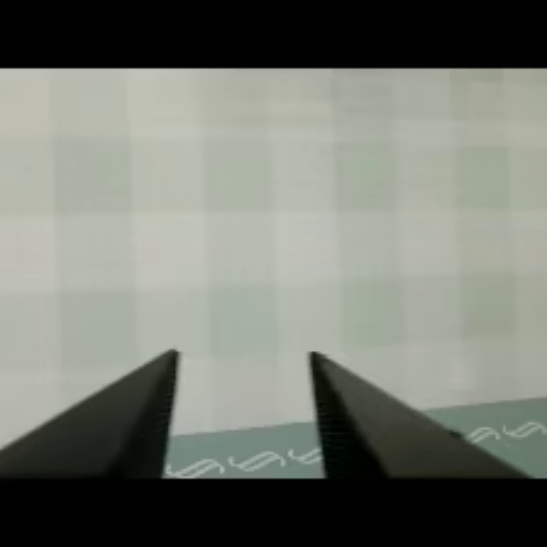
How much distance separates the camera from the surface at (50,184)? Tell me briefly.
291 mm or so.
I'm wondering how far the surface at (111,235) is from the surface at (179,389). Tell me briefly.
Roughly 87 mm.
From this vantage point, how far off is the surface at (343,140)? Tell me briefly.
328 mm.
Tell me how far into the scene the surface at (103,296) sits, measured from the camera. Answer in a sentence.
It's 297 mm away.
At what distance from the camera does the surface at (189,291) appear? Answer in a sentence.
I'd estimate 308 mm.
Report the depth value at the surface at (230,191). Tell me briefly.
Maybe 313 mm.
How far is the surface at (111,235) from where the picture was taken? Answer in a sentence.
The depth is 298 mm.
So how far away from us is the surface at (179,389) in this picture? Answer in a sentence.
I'd say 308 mm.
